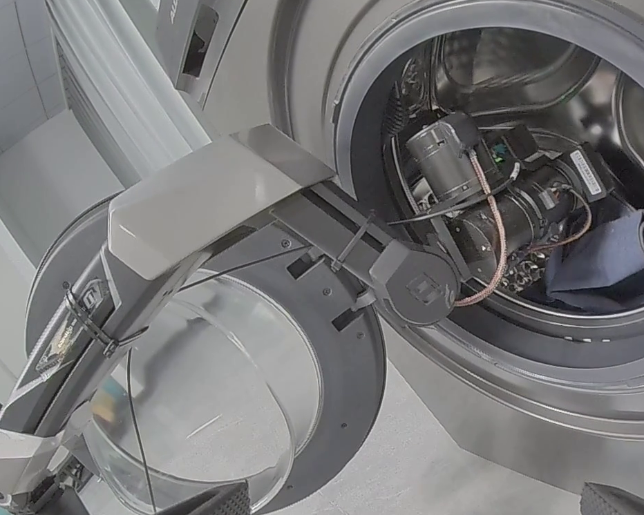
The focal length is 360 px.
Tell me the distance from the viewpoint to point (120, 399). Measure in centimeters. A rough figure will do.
Point (120, 399) sits about 41 cm away.
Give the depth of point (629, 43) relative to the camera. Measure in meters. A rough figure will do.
It's roughly 0.11 m from the lens.
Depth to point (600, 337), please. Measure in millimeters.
265 mm or so.
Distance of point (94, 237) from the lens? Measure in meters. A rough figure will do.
Close to 0.36 m.
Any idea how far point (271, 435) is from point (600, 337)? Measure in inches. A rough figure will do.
16 in
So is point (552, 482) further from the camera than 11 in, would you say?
Yes
